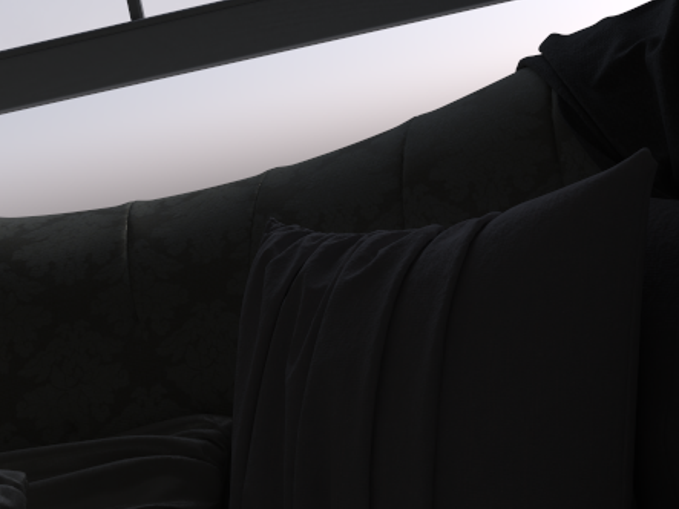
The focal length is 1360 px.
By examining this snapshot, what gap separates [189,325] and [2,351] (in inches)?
9.7

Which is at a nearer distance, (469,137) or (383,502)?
(383,502)

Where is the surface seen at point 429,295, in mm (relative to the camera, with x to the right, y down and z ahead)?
(90, 40, 1342)

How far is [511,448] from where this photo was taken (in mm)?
1255

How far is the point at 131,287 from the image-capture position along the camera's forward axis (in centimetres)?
178

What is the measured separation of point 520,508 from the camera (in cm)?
124

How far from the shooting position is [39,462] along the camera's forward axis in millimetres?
1638

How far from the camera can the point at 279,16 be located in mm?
2329

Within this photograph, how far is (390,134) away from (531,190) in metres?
0.27

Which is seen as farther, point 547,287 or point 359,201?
point 359,201

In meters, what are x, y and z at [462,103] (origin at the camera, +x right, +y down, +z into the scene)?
(0.16, -0.20, 1.80)

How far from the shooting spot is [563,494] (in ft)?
4.09

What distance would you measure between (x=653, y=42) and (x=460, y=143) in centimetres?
28

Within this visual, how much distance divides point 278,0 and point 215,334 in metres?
0.81

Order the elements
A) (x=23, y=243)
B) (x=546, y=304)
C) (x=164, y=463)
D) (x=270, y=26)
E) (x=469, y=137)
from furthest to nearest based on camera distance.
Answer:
1. (x=270, y=26)
2. (x=23, y=243)
3. (x=469, y=137)
4. (x=164, y=463)
5. (x=546, y=304)

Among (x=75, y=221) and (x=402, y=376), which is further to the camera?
(x=75, y=221)

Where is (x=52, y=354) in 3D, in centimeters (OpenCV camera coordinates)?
(-36, 13, 176)

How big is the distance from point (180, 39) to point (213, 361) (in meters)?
0.83

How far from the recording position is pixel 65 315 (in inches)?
69.9

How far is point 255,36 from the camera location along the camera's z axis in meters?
2.34

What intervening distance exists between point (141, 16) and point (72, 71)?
15 cm

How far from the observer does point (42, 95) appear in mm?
2408

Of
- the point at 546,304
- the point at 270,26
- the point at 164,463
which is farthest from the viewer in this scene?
the point at 270,26
